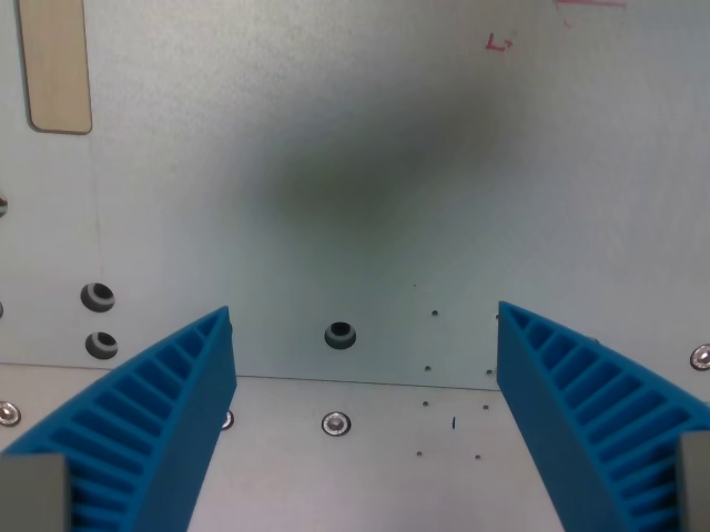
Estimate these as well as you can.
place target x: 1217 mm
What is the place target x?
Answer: 1217 mm
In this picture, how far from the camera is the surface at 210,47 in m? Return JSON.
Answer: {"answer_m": 0.324}
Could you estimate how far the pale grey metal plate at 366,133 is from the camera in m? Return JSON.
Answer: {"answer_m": 0.343}
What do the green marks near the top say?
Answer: The marks there are red, not green
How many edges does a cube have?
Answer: A cube has twelve edges.
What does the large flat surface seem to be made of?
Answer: It seems to be made of metal.
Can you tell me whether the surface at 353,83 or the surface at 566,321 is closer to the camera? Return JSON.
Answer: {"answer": "surface at 353,83"}
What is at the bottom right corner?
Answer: A blue ribbed gripper finger
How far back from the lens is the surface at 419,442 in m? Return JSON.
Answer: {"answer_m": 0.428}
